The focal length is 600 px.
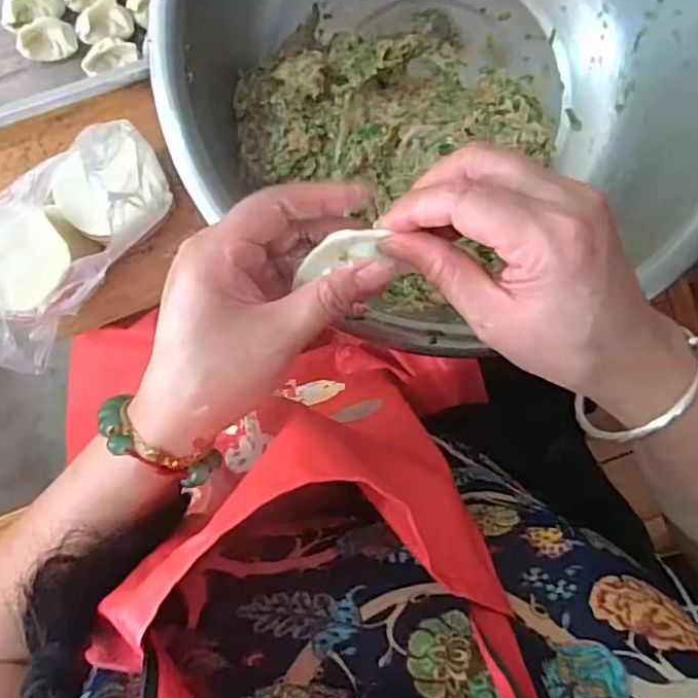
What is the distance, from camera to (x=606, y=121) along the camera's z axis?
485mm

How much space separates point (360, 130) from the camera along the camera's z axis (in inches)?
16.37

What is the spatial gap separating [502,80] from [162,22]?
27.8cm

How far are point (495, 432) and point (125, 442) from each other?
12.70 inches

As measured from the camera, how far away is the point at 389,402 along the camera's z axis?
378mm

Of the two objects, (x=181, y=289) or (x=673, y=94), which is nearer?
(x=181, y=289)

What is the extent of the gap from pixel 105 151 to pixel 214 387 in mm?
185

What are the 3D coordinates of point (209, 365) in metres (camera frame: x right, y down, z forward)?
(-0.058, 0.006, 0.246)

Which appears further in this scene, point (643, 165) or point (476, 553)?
point (643, 165)

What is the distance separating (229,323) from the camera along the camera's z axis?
24.6cm

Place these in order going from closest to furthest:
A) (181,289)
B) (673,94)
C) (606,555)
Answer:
(181,289), (606,555), (673,94)

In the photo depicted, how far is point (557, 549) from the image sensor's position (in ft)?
0.92

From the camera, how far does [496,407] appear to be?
1.665 feet

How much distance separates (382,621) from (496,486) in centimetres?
13.0

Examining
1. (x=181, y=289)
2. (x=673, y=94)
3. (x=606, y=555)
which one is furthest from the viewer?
(x=673, y=94)

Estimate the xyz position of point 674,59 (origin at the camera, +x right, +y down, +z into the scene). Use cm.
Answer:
(23.7, -21.3, 43.5)

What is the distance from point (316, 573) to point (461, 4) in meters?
0.45

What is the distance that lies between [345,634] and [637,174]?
0.39 meters

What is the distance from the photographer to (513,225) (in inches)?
8.84

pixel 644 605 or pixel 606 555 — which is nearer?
pixel 644 605

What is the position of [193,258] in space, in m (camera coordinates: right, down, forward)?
(-0.065, -0.038, 0.245)

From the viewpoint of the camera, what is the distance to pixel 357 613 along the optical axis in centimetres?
24.6

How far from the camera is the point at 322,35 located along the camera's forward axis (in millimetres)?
477
